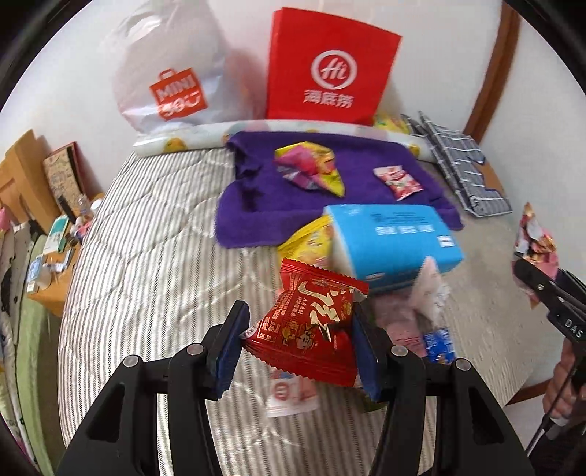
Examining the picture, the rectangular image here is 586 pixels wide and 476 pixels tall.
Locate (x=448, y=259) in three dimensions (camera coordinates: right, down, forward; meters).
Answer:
(0.164, 0.010, 0.206)

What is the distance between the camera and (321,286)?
0.113m

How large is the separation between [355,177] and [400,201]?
86 millimetres

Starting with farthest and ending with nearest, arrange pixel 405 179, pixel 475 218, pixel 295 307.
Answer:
pixel 475 218 > pixel 405 179 > pixel 295 307

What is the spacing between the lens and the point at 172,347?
0.555 feet

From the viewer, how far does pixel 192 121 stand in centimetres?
32.2

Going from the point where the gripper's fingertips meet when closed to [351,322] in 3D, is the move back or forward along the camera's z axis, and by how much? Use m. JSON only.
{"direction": "back", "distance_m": 0.029}

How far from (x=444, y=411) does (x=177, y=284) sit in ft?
0.777

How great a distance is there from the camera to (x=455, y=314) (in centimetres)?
22.7

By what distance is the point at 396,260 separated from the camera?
0.627 feet

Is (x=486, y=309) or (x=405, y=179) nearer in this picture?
(x=486, y=309)

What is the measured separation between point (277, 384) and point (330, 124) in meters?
0.414

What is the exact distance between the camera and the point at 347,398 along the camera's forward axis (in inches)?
6.50

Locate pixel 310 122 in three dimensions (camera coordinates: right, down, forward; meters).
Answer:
(0.023, -0.234, 0.367)

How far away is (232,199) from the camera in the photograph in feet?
0.769

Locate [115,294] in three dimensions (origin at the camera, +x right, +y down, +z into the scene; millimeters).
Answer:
(-202, 50, 186)

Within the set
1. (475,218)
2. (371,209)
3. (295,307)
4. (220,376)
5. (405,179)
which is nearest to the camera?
(220,376)

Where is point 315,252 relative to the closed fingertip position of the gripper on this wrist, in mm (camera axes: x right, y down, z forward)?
(16, -32, 68)

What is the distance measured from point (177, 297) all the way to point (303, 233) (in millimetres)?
145

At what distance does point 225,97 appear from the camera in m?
0.310

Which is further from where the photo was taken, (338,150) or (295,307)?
(338,150)

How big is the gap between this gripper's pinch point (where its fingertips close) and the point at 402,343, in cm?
12.1

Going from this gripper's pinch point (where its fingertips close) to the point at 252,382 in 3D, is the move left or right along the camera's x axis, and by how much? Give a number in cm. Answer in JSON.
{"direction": "left", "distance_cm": 3.9}

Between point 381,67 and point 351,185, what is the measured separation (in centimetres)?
26.6

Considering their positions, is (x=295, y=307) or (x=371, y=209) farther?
(x=371, y=209)

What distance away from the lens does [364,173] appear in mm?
362

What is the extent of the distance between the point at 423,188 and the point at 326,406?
0.368 meters
